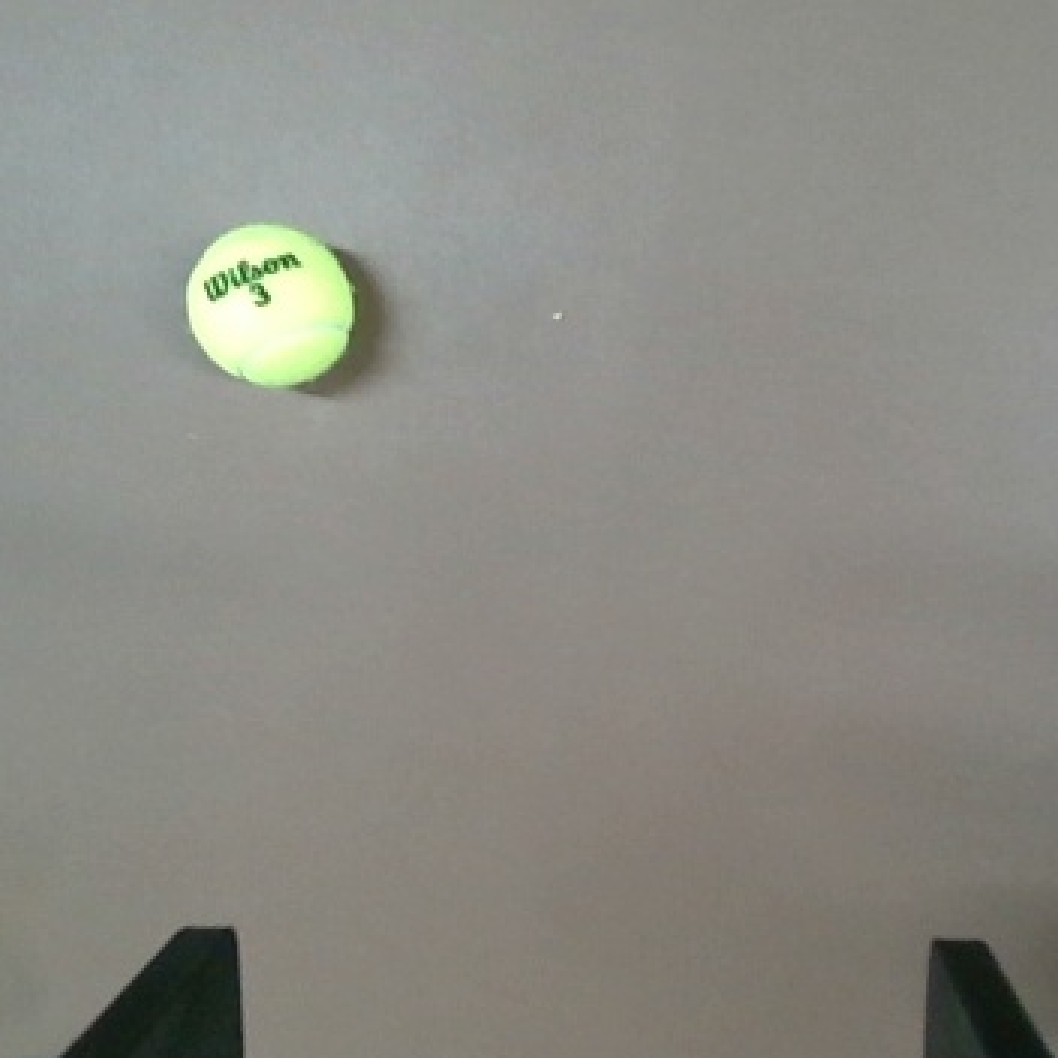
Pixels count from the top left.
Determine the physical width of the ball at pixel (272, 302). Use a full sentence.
The physical width of the ball at pixel (272, 302) comes out to 6.8 centimeters.

